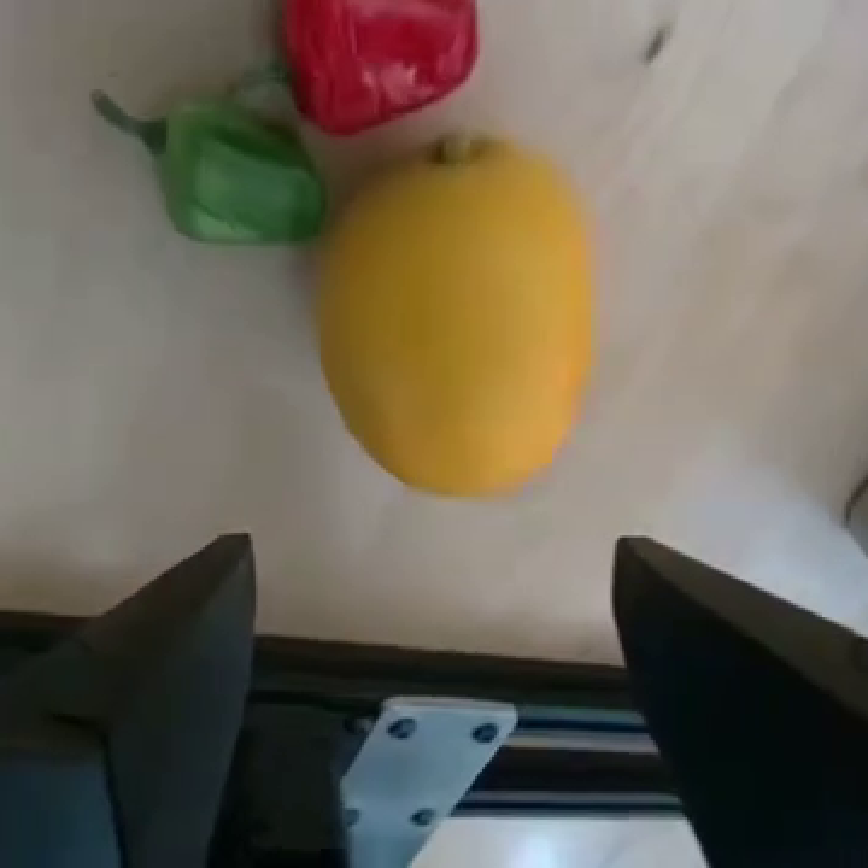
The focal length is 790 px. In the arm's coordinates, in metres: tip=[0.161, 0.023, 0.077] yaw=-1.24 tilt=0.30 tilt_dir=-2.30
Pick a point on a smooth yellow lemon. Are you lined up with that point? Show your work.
Smooth yellow lemon: pixel (452, 305)
Spot straight below the gripper: (382, 396)
Error right in the image ≈ 0.012 m
Error up in the image ≈ 0.018 m
Image right, in the arm's axes = (cos(yaw), sin(yaw)) = (cos(-1.24), sin(-1.24)) = (0.325, -0.946)
Image up, in the arm's axes = (-sin(yaw), cos(yaw)) = (0.946, 0.325)
Move = error right × image right + error up × image up = 0.012 × (0.325, -0.946) + 0.018 × (0.946, 0.325) = (0.021, -0.006) m
Target = tip + move = (0.161, 0.023) + (0.021, -0.006) = (0.182, 0.017) m
Length of the move = √(0.021² + (-0.006)²) = 0.022 m
Lined up (within 0.02 m)? 0.022 ≥ 0.02, so no
